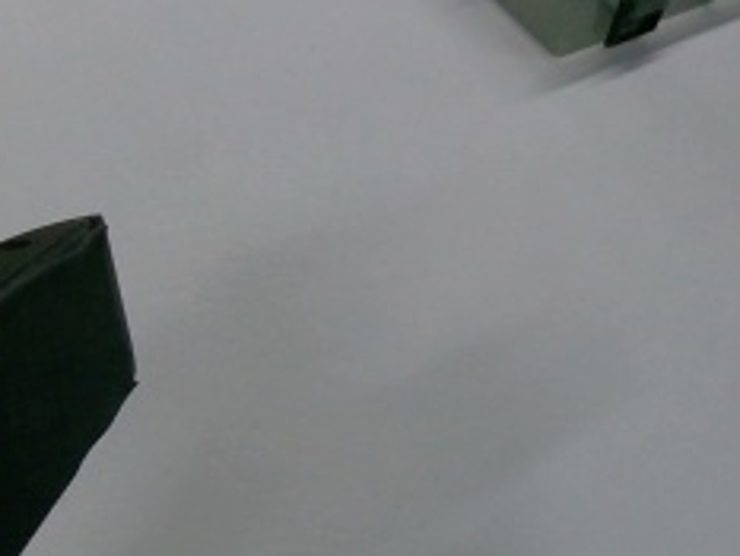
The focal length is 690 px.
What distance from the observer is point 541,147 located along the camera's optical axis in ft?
0.892

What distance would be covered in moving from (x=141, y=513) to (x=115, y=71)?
185 millimetres

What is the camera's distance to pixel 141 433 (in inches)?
8.10

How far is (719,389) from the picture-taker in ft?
0.700

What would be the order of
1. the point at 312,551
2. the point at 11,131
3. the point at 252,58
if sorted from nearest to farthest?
the point at 312,551, the point at 11,131, the point at 252,58

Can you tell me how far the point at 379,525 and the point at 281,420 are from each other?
0.043 m

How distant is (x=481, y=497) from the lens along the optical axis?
19.5cm

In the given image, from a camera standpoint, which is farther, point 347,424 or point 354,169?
point 354,169

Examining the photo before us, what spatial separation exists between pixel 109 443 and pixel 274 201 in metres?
0.100

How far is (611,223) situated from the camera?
0.250m

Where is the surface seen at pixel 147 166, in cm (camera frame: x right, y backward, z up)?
(-8.1, -26.4, 4.1)

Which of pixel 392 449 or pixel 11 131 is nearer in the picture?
pixel 392 449

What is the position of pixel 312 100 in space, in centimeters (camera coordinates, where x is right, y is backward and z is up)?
(-2.2, -28.5, 7.2)

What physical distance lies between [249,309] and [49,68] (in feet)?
0.482

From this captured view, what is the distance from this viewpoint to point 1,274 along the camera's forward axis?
0.076 meters

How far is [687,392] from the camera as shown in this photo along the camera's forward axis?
213 mm

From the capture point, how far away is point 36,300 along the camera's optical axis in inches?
3.00

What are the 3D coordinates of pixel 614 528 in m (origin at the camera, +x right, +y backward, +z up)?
(0.070, -0.189, -0.072)

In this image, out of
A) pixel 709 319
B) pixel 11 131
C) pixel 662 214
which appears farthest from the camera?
pixel 11 131

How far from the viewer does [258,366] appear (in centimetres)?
21.8

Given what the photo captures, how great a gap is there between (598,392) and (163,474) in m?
0.133

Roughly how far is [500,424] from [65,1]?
0.265 metres

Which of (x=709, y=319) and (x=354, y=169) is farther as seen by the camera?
(x=354, y=169)
